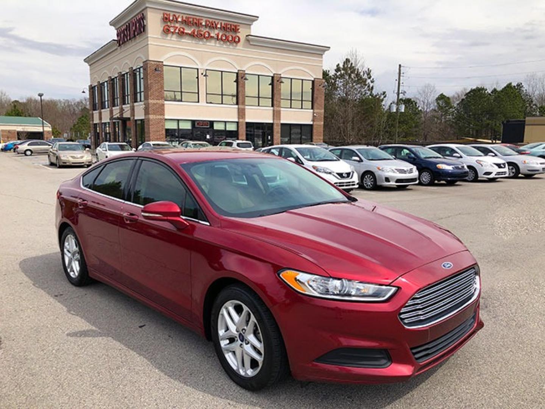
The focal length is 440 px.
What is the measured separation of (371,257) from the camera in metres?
2.72

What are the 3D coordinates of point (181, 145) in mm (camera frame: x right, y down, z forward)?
(-5716, -3727, 27516)

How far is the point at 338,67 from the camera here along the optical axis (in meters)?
48.9

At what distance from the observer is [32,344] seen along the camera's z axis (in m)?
3.64

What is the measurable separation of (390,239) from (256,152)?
2083 mm

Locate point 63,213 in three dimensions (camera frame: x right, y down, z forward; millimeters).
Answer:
(-2472, 110, 5184)

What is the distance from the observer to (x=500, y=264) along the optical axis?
5926 mm

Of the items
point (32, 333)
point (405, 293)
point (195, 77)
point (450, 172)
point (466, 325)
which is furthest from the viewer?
point (195, 77)

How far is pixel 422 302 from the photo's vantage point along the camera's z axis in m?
2.63

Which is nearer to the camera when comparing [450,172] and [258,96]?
[450,172]

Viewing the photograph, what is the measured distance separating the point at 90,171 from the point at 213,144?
31855 millimetres

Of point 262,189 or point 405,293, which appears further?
point 262,189

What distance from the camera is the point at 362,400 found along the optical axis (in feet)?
9.33

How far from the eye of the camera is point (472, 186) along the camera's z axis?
52.9 feet

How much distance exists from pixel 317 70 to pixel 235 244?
135 ft

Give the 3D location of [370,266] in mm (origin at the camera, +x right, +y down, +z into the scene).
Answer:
(586, 374, 2625)

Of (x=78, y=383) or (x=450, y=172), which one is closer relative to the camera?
(x=78, y=383)

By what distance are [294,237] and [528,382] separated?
1937mm

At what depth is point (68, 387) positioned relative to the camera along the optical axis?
302 cm

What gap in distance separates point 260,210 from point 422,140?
201 feet

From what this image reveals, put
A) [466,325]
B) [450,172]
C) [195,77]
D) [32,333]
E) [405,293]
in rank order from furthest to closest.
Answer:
1. [195,77]
2. [450,172]
3. [32,333]
4. [466,325]
5. [405,293]

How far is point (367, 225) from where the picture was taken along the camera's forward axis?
129 inches

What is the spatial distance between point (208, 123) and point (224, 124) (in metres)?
1.51
